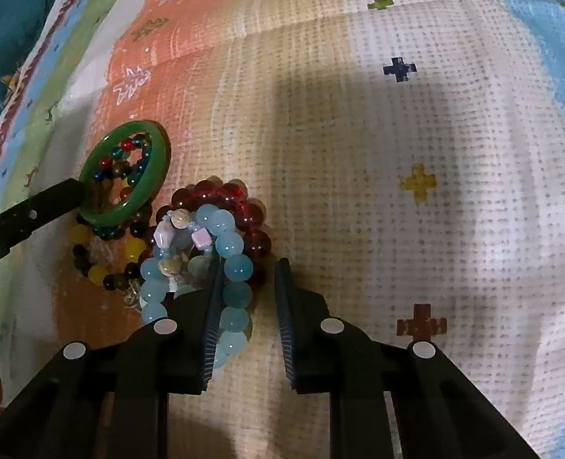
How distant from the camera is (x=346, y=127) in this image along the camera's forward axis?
0.423 feet

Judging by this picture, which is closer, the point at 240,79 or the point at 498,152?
the point at 498,152

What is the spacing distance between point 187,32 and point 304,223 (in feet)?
0.58

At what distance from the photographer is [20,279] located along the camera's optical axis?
0.20 m

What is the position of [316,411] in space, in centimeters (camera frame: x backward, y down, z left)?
(-10.6, 7.5, -1.6)

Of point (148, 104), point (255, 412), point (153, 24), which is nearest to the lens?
point (255, 412)

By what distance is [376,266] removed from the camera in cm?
11.4

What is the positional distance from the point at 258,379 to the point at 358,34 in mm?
178

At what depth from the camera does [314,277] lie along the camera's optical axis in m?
0.12

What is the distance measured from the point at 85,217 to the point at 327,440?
180mm

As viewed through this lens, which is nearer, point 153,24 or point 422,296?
point 422,296

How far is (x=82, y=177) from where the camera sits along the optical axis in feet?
0.56

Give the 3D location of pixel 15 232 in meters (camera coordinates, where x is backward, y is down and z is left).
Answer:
(-0.112, 0.006, 0.140)

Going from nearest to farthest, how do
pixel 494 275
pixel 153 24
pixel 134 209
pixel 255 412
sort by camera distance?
pixel 494 275 → pixel 255 412 → pixel 134 209 → pixel 153 24

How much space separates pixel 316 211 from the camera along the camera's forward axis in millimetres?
127

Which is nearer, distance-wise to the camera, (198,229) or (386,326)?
(386,326)

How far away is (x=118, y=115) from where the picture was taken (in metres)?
0.19

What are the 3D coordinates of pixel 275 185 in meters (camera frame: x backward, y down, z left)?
(-0.135, -0.020, 0.003)

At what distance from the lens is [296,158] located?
135 mm

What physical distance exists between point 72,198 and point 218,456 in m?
0.17

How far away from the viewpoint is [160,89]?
0.590 ft

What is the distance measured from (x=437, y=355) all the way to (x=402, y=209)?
0.06 meters

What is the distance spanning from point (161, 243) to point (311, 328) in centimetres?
8.0
